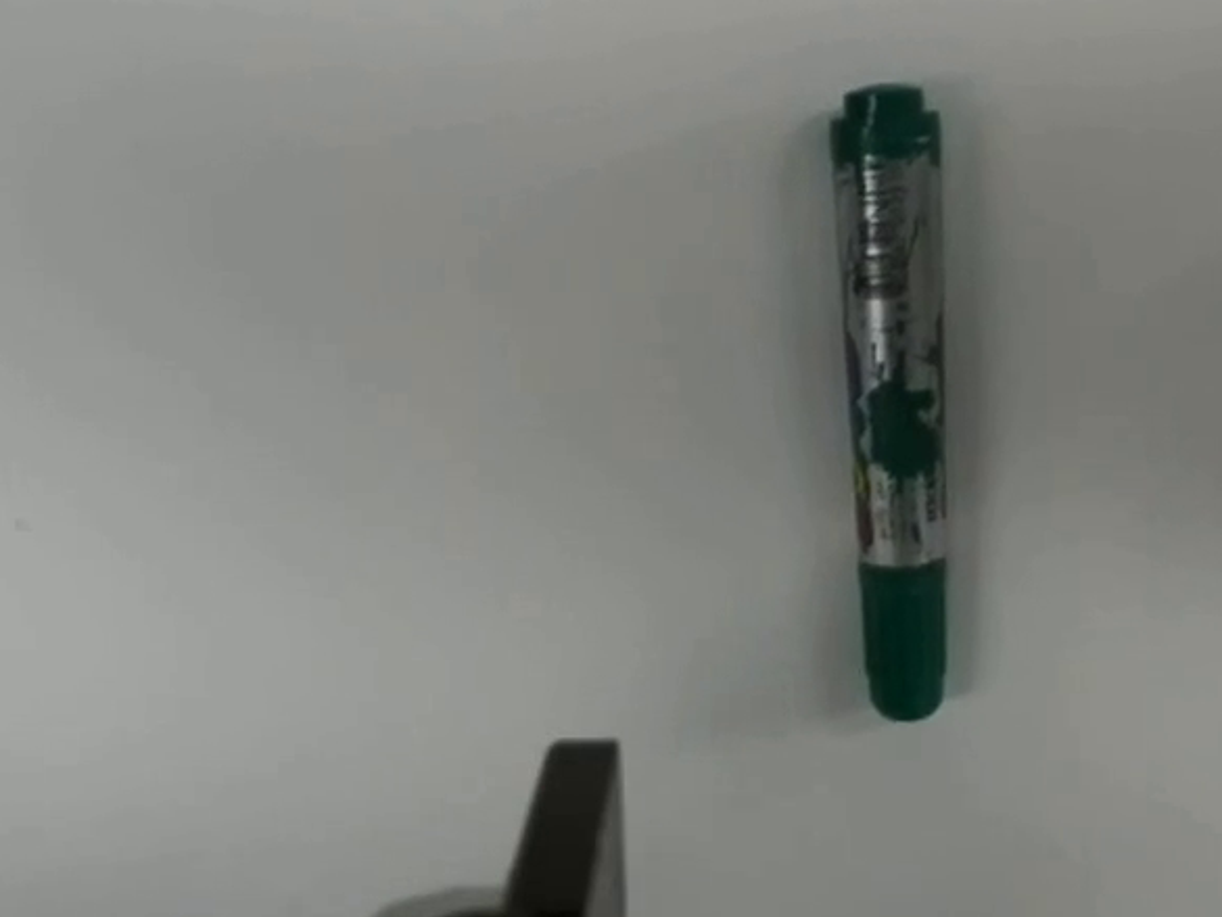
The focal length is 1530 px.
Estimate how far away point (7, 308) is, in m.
0.294
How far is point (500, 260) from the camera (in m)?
0.291
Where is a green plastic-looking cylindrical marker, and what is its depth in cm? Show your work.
Location: (888, 126)
Opposite edges: (885, 86), (896, 719)
Size in the image = √((896 − 885)² + (719 − 86)²) = 633 px
True size ≈ 11.9 cm
Distance from the camera = focal length × true size ÷ size in the image = 1530 × 11.9 ÷ 633 = 28.8 cm
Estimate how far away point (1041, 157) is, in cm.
28.4
